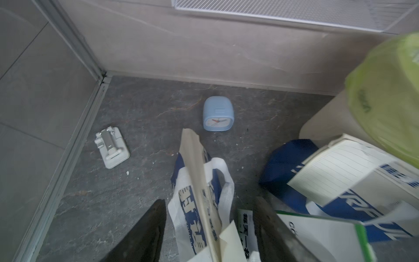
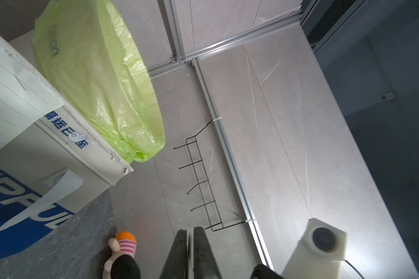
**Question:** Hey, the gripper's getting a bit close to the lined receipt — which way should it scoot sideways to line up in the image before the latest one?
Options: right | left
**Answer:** right

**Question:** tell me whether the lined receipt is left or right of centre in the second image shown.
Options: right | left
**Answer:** left

